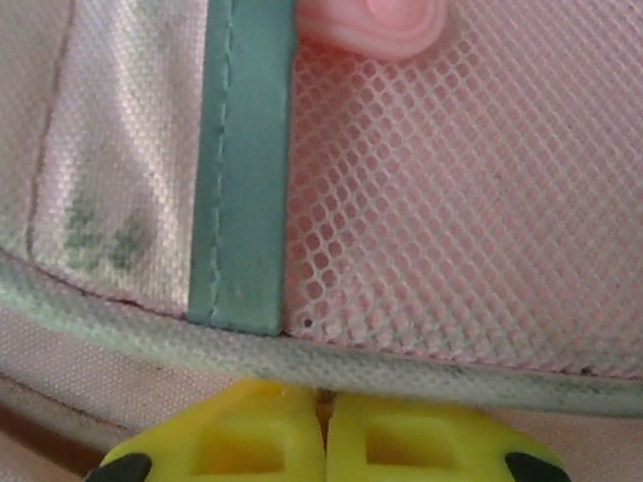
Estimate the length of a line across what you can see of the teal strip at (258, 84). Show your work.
Actual span ~ 1.2 cm
Edges: (203, 81), (290, 86)
Span in the image = sqrt((290 - 203)**2 + (86 - 81)**2) = 87 px
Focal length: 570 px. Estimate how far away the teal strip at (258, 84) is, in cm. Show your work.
Depth = focal length * actual span / span in the image = 570 * 1.2 / 87 = 7.9 cm
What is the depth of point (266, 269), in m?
0.07
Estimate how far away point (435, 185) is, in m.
0.08
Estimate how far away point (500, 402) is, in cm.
7.0
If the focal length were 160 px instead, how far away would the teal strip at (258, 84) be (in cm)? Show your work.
Depth = focal length * actual span / span in the image = 160 * 1.2 / 87 = 2.2 cm
